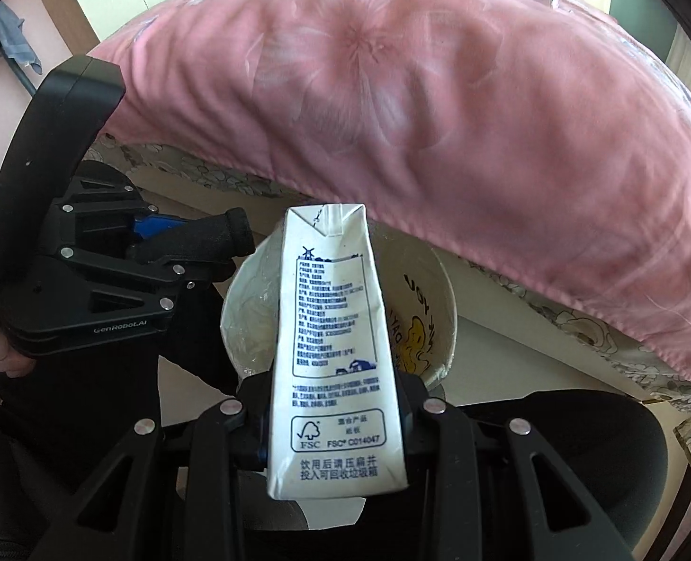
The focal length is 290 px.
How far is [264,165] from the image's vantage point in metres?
0.216

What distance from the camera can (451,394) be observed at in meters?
0.542

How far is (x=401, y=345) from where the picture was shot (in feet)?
1.557

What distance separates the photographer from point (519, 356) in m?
0.541

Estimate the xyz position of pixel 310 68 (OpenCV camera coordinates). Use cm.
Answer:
(-1.9, -12.5, 13.7)

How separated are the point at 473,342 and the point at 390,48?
573 mm

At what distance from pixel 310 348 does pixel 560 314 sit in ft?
0.943

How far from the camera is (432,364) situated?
294mm

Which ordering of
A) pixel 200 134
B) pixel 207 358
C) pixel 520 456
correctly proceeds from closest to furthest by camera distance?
pixel 520 456, pixel 200 134, pixel 207 358

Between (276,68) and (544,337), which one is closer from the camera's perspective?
(276,68)

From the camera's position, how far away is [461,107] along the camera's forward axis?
0.400 feet

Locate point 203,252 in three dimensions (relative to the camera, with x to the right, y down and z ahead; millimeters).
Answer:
(-85, -17, 159)

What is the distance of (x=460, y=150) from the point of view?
0.453ft

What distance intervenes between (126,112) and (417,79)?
30.7 centimetres

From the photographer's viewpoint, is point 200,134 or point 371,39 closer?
point 371,39

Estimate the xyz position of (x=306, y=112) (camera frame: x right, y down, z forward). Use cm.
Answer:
(-2.3, -10.3, 15.6)

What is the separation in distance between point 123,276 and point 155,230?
6.4cm

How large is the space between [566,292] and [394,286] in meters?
0.295

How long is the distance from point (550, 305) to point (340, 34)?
11.84 inches

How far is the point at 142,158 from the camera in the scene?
1.315 ft

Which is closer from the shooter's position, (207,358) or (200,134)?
(200,134)

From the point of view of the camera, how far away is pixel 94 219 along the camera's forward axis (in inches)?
4.72

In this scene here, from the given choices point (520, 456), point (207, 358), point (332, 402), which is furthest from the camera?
point (207, 358)
